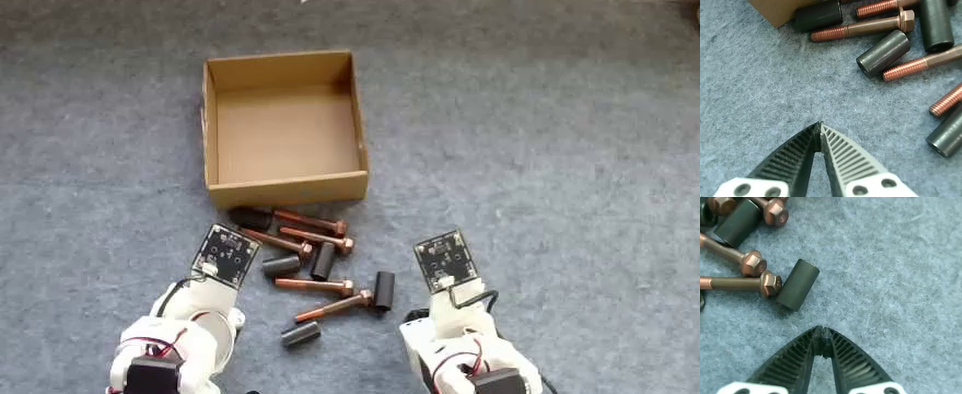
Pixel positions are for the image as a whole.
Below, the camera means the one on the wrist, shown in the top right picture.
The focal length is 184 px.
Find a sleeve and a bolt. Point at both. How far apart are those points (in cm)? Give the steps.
Sleeve: pixel (884, 53), depth: about 12.3 cm
Bolt: pixel (863, 28), depth: about 13.4 cm
Difference in the image plane: about 2.4 cm
Depth difference = 13.4 - 12.3 = 1.1 cm
Distance = sqrt(difference in the image plane^2 + depth difference^2) = sqrt(2.4^2 + 1.1^2) = 2.6 cm
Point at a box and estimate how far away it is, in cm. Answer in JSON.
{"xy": [773, 10], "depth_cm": 13.7}
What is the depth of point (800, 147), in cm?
10.2
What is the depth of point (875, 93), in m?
0.136
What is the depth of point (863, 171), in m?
0.083
